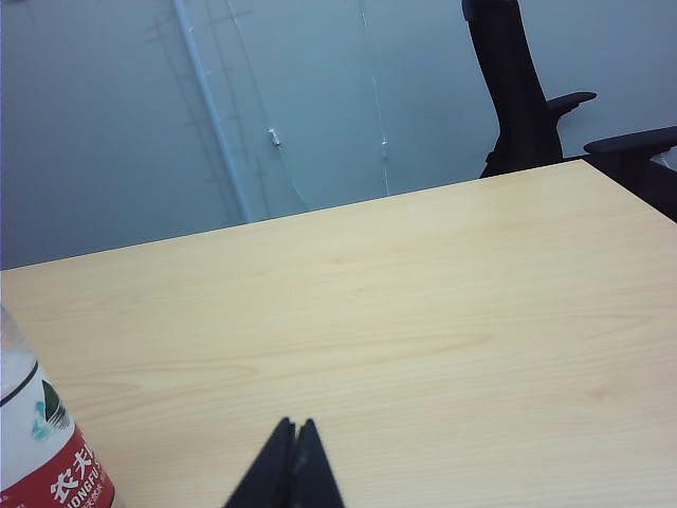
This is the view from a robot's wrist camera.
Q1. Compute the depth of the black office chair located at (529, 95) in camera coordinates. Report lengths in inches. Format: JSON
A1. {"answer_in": 44.5}

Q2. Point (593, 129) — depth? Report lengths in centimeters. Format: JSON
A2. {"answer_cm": 169.7}

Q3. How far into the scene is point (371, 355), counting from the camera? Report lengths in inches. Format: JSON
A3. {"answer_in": 15.4}

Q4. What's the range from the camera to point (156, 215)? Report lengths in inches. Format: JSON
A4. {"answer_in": 77.1}

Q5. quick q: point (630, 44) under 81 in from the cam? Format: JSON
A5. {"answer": true}

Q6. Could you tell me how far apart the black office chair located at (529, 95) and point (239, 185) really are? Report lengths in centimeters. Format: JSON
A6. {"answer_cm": 114.6}

